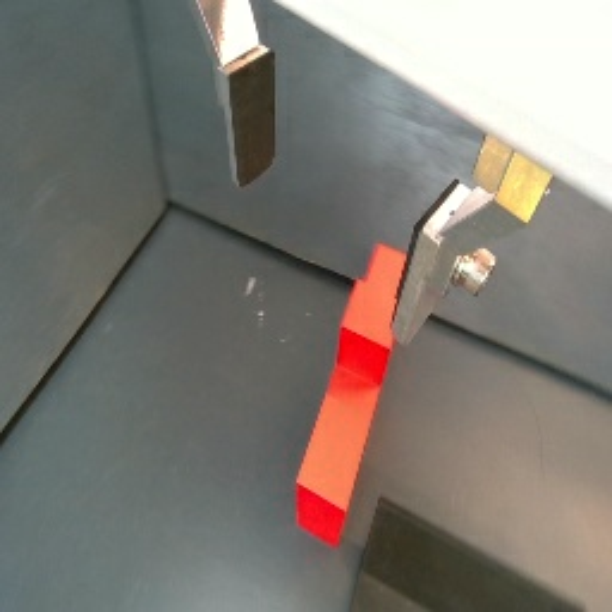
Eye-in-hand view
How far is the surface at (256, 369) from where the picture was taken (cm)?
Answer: Maybe 32.1 centimetres.
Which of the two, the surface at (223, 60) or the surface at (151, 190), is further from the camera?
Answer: The surface at (151, 190) is further away.
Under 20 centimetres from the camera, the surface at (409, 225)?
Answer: No.
